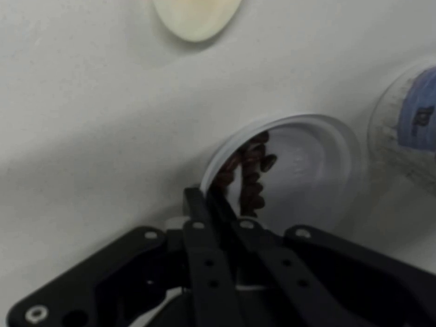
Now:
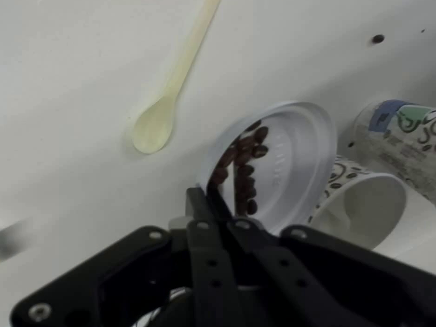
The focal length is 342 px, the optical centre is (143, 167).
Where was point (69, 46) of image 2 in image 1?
out of view
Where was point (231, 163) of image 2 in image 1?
moved
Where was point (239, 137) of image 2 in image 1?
moved
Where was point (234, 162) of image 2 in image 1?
moved
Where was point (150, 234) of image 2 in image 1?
on the gripper
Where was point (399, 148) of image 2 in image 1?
out of view
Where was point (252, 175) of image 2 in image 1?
moved
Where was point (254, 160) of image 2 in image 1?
moved
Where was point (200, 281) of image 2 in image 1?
on the gripper
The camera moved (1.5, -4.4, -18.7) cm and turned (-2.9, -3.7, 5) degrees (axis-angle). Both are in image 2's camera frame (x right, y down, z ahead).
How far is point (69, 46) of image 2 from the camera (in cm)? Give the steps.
In image 1: out of view, so can't triangulate
Depth ≈ 26.4 cm
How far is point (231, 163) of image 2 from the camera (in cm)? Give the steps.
In image 1: it moved, so can't triangulate
Depth ≈ 18.1 cm
